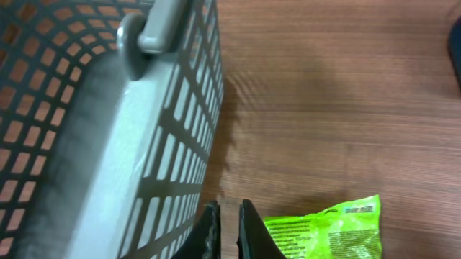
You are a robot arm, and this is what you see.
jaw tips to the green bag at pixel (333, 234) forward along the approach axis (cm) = 12.7
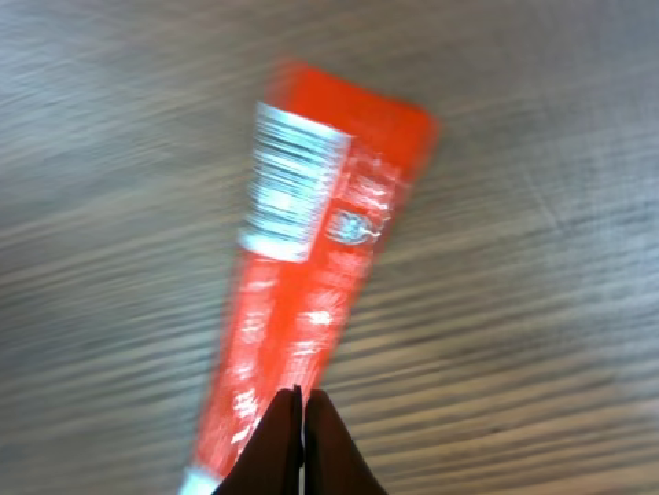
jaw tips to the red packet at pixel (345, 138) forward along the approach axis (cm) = 3.2
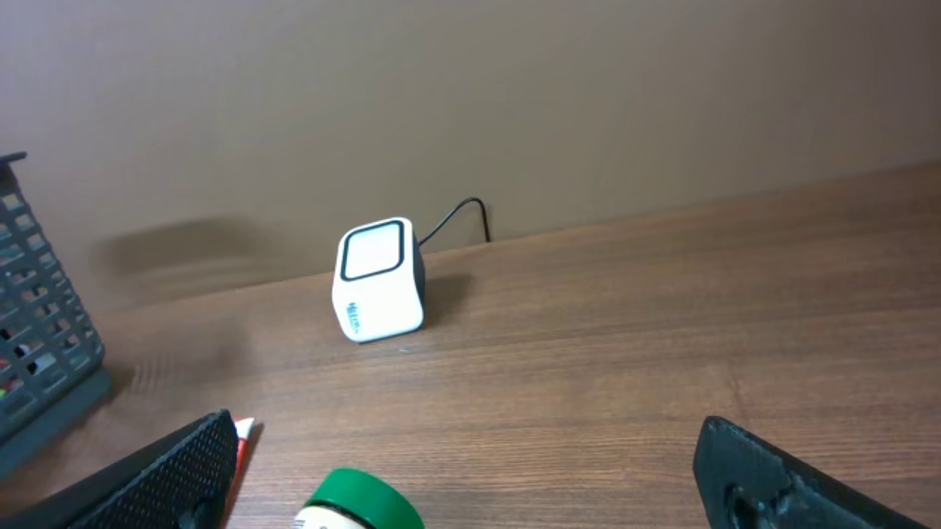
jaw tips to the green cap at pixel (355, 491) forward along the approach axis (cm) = 10.0
